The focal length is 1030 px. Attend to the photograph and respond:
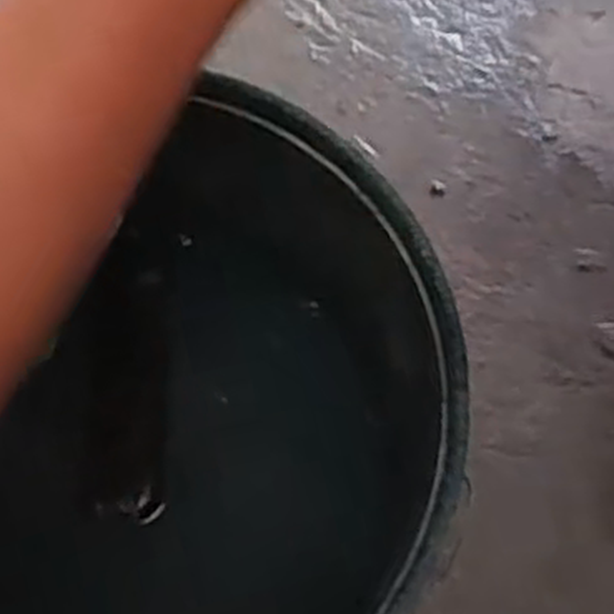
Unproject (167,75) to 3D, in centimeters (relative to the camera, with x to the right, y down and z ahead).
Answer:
(-3.9, -6.4, 28.5)

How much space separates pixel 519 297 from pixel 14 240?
55.0 centimetres

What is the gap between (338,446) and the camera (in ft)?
2.025

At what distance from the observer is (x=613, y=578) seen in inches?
27.40

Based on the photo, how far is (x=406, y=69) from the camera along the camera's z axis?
846 mm

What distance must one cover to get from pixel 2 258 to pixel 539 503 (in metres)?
0.522

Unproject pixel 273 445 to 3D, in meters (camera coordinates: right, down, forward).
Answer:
(-0.020, 0.082, 0.617)

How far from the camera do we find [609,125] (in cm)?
83.6

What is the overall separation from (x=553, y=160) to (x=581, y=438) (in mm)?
226

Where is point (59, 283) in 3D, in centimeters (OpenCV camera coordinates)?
(-6.8, -0.7, 28.2)

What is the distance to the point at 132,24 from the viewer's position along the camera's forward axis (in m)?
0.281

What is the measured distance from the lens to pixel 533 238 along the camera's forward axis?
2.598 ft

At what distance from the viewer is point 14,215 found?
27.8 centimetres

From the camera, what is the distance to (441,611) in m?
0.684

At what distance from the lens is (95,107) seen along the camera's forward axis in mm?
281
